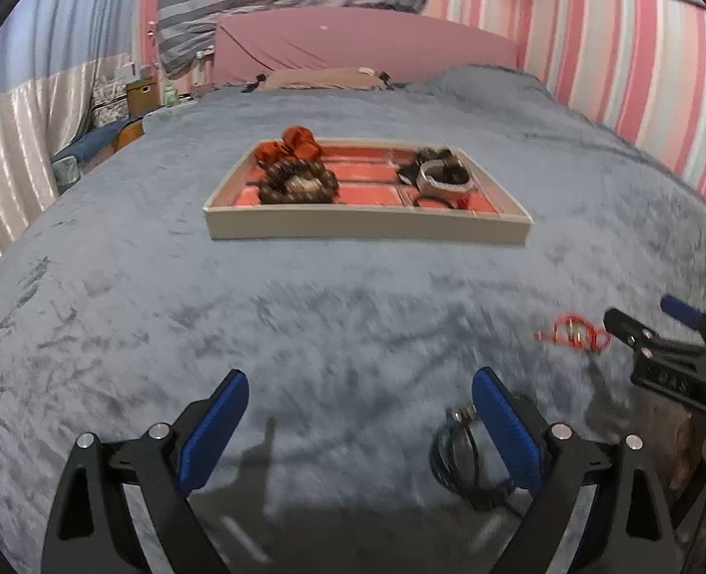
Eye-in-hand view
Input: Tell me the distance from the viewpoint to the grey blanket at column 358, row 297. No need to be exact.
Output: about 21 centimeters
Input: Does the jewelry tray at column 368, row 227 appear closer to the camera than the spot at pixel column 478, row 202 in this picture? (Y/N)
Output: Y
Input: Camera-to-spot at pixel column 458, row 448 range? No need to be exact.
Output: about 14 centimeters
